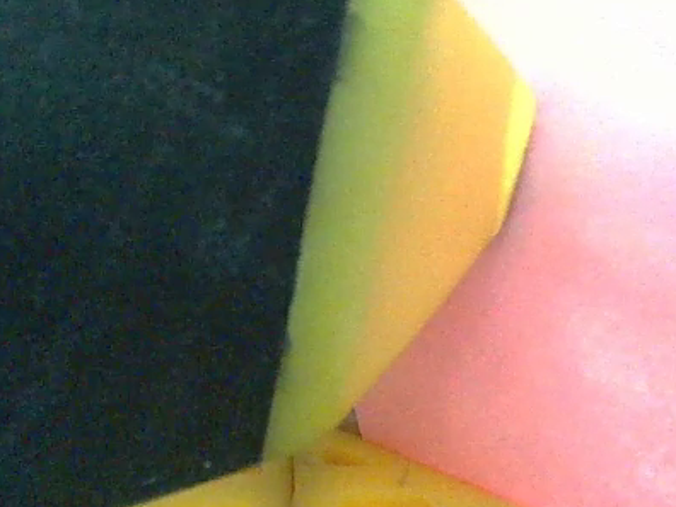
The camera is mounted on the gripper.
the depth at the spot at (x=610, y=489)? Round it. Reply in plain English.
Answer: Looking through the camera, the spot at (x=610, y=489) is about 8 cm away.
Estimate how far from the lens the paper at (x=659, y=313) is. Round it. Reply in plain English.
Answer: The distance between the lens and the paper at (x=659, y=313) is 7 cm.
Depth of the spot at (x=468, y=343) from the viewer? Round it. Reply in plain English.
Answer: Looking through the camera, the spot at (x=468, y=343) is about 8 cm away.
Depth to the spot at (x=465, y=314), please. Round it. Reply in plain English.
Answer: The distance from the camera to the spot at (x=465, y=314) is 8 cm.
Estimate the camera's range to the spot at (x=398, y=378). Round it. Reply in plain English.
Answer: In this image, the depth of the spot at (x=398, y=378) is roughly 9 cm.
